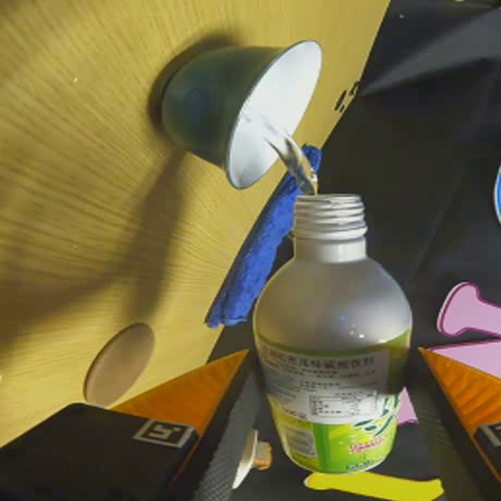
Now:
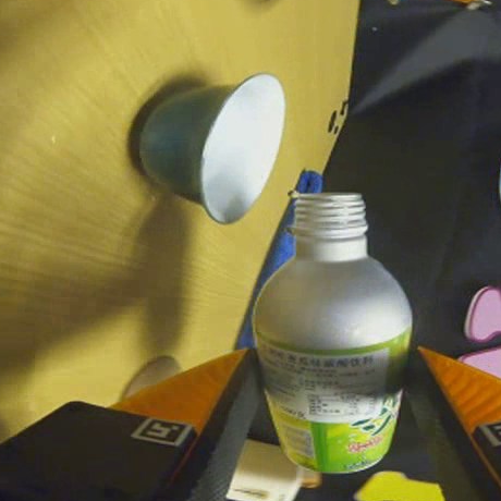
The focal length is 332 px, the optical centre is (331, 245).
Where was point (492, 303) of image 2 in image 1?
[467, 299]
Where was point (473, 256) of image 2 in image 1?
[455, 251]
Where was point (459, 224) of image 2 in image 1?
[447, 217]
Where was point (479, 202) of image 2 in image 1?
[471, 198]
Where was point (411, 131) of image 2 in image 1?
[416, 118]
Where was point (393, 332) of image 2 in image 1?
moved
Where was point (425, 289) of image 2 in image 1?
[404, 275]
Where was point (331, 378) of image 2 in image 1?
moved
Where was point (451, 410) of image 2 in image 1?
on the gripper
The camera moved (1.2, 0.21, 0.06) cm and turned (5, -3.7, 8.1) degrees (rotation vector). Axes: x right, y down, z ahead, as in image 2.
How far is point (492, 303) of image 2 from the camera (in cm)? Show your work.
Same point in image 1: (467, 299)
Lens distortion: too large to triangulate
Estimated depth ≈ 49.9 cm
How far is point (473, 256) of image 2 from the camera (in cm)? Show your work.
Same point in image 1: (455, 251)
Lens distortion: too large to triangulate
Estimated depth ≈ 53.5 cm
